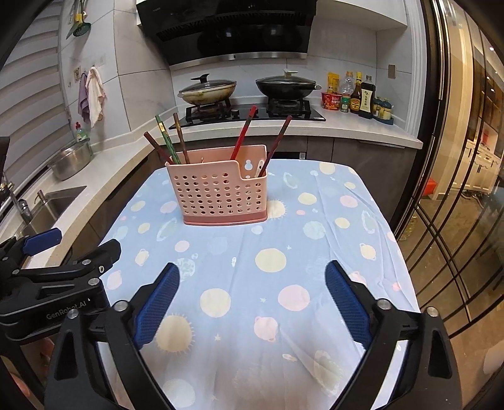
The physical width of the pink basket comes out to 7.0 inches.
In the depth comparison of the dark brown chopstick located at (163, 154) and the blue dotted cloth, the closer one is the blue dotted cloth.
